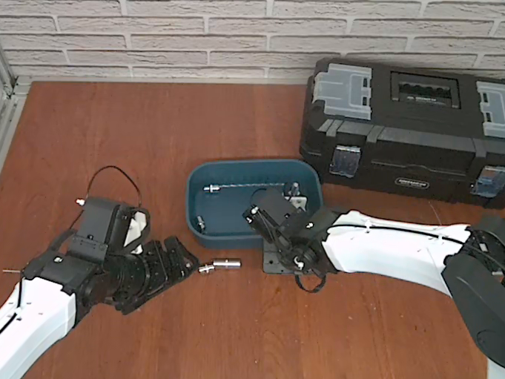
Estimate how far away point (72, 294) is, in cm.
57.7
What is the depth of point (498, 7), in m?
1.118
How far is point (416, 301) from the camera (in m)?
0.912
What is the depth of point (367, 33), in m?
1.169
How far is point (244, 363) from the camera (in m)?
0.844
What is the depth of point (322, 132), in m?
0.930
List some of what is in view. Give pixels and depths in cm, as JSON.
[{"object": "black grey toolbox", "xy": [481, 128], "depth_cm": 91.8}]
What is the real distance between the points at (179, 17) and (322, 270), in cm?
65.9
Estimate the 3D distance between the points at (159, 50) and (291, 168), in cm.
42.4
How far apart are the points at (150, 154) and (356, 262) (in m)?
0.575
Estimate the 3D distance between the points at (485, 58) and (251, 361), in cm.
84.5
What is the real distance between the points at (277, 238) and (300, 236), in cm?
5.7
